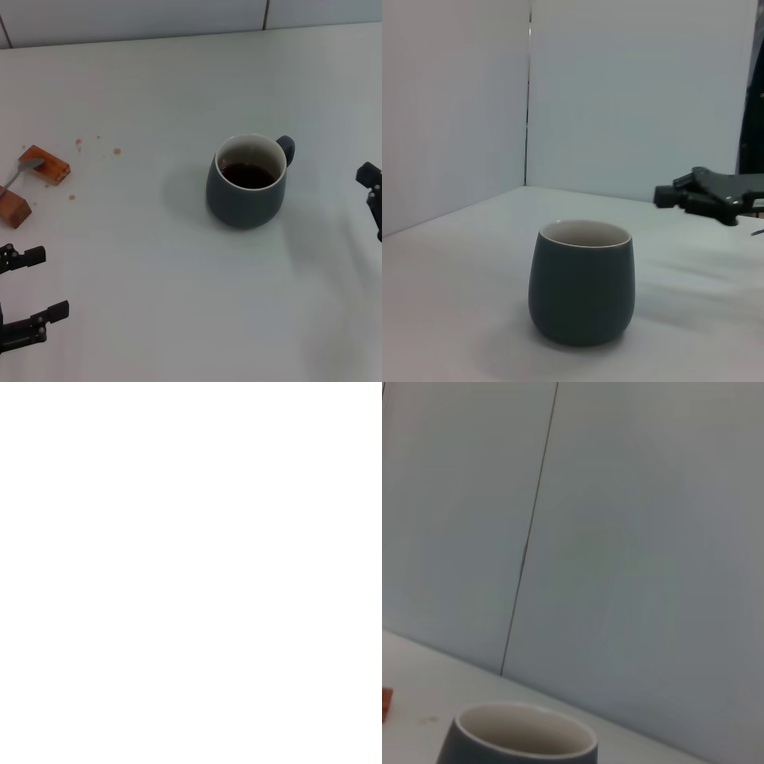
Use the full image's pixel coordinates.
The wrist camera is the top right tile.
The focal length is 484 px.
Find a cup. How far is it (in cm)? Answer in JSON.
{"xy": [582, 281], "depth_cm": 39.0}
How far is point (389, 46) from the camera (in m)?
0.590
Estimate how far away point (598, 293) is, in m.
0.395
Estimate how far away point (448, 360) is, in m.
0.377
